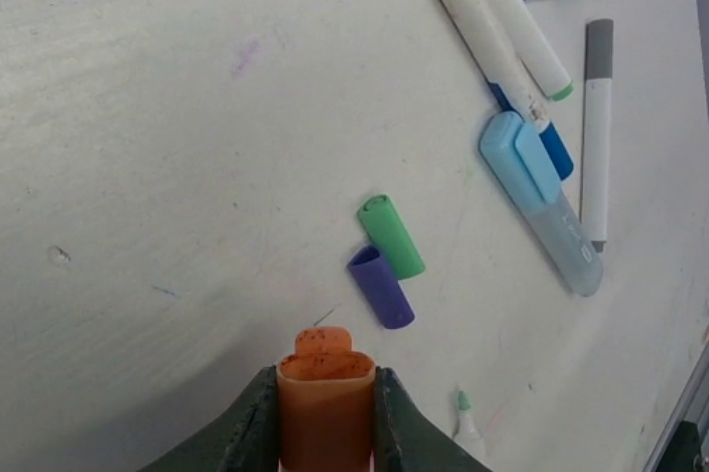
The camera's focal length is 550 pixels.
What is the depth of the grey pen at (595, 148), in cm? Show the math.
Physical size: about 11.7 cm
Endpoints: (592, 242), (601, 20)
Size in pixels = sqrt((601 - 592)^2 + (242 - 20)^2) = 222 px
Depth = focal length * physical size / size in pixels = 550 * 11.7 / 222 = 29.0 cm
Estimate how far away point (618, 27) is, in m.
0.312
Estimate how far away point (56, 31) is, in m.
0.123
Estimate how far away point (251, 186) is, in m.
0.160
